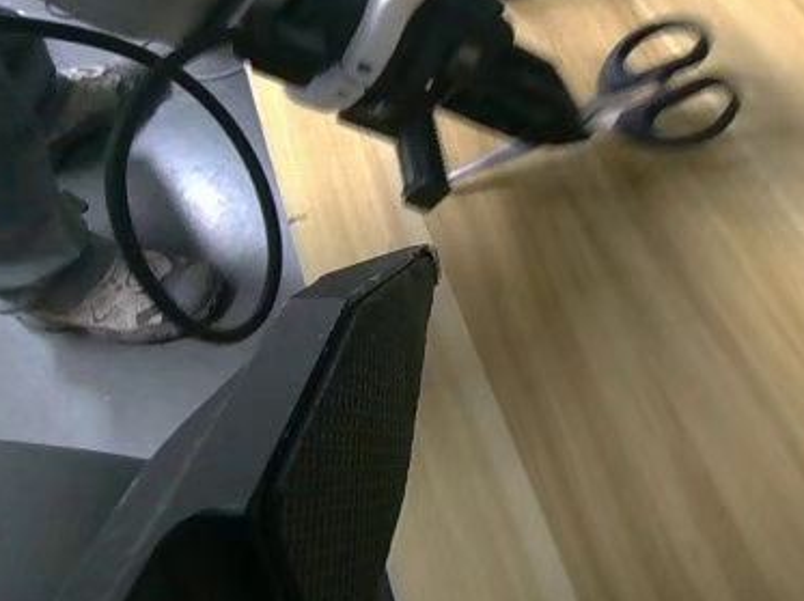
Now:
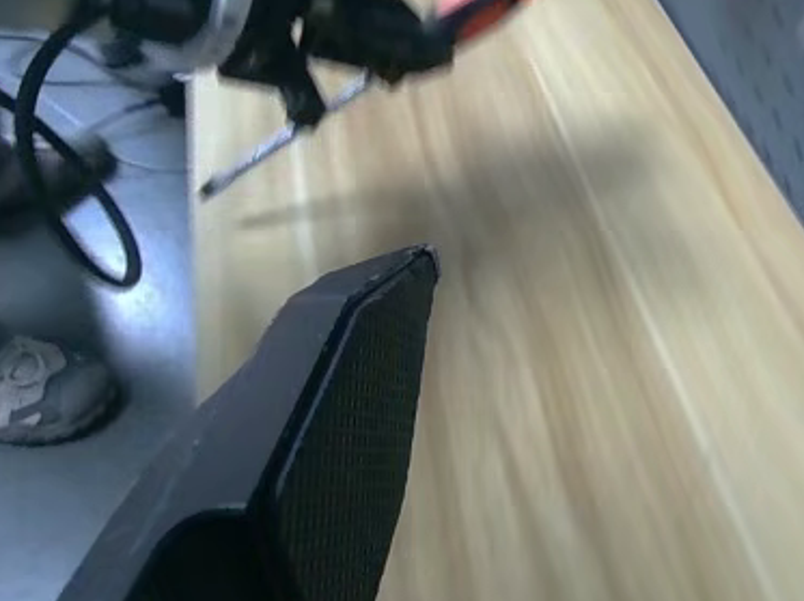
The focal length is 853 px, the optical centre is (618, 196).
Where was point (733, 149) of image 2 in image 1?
out of view
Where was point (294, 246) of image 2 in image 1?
hidden
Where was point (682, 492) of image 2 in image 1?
[749, 217]
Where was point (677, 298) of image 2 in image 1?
[717, 49]
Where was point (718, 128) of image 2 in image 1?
out of view
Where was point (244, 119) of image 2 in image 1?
out of view
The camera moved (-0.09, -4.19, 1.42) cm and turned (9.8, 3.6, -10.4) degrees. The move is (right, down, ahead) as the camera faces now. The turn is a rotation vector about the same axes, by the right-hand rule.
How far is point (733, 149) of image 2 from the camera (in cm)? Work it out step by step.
Match in image 1: out of view, so can't triangulate
Depth by eye ≈ 48.5 cm
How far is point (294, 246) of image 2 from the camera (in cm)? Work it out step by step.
Match in image 1: hidden, so can't triangulate
Depth by eye ≈ 41.7 cm
